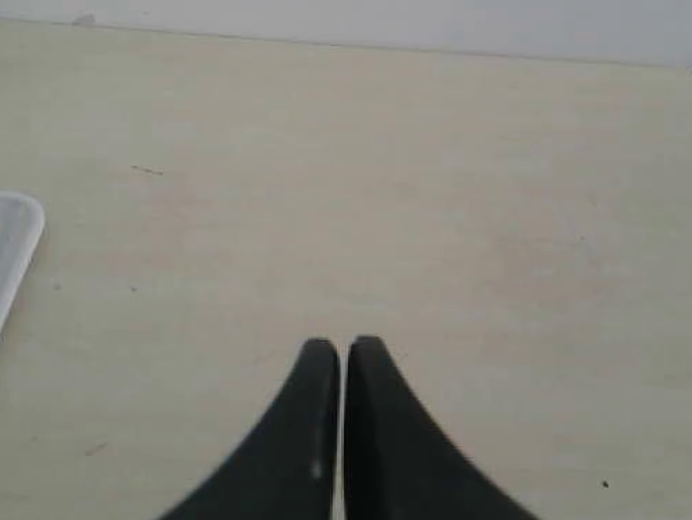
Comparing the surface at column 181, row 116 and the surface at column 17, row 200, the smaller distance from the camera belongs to the surface at column 17, row 200.
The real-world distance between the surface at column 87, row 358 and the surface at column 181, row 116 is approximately 252 millimeters.
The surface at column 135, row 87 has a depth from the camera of 565 millimeters.
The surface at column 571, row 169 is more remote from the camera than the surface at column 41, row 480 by 225 millimeters.
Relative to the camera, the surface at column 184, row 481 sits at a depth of 291 millimeters.
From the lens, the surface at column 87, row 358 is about 337 millimeters away.
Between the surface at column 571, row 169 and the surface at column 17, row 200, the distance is 383 millimeters.
